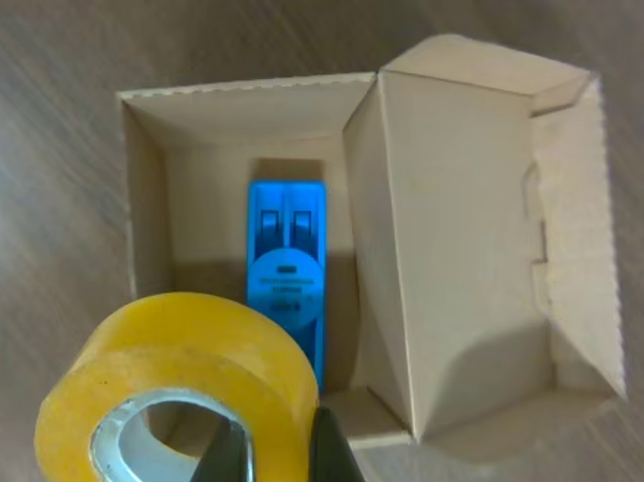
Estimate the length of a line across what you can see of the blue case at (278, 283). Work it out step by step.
Actual size ≈ 4.9 cm
Edges: (247, 283), (322, 285)
Size in pixels = √((322 − 247)² + (285 − 283)²) = 75 px
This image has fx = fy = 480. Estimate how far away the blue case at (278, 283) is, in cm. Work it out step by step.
Distance = focal length × actual size / size in pixels = 480 × 4.9 / 75 = 31.4 cm
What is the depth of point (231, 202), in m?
0.341
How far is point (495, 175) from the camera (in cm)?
28.9
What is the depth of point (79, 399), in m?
0.086
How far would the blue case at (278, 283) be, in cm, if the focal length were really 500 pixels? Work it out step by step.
Distance = focal length × actual size / size in pixels = 500 × 4.9 / 75 = 32.7 cm
